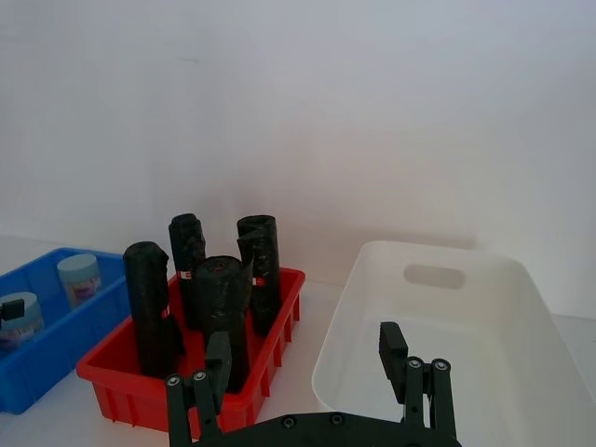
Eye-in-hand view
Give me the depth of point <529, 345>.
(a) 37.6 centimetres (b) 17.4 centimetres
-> (a) 37.6 centimetres
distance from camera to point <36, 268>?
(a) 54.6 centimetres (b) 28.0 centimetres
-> (a) 54.6 centimetres
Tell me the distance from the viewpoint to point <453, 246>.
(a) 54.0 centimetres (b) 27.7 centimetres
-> (a) 54.0 centimetres
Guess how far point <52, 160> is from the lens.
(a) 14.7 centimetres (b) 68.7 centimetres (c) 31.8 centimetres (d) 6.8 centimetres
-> (b) 68.7 centimetres
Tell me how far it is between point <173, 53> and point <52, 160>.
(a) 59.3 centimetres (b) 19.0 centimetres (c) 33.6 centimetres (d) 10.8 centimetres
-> (c) 33.6 centimetres
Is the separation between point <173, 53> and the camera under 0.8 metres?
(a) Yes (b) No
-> (a) Yes
